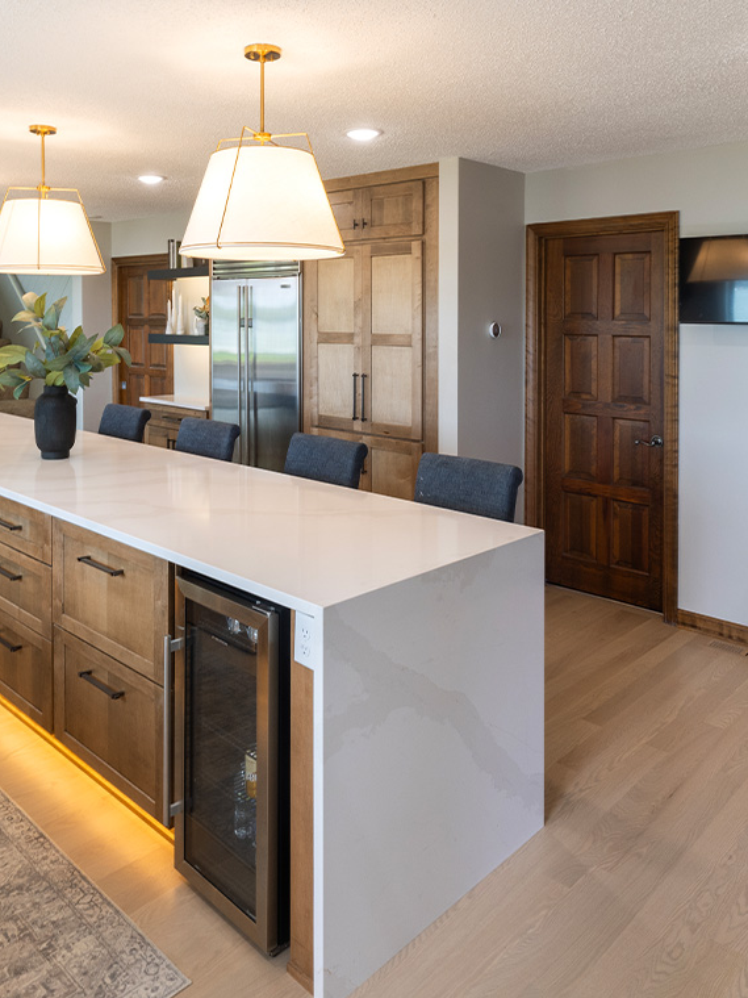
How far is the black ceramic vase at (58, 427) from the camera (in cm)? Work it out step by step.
Endpoints: (55, 385), (55, 459)
Real size ≈ 30.6 cm
Size in the image = 459 − 385 = 74 px
Focal length ≈ 900 px
Distance from the camera = focal length × real size / size in the image = 900 × 30.6 / 74 = 372.2 cm
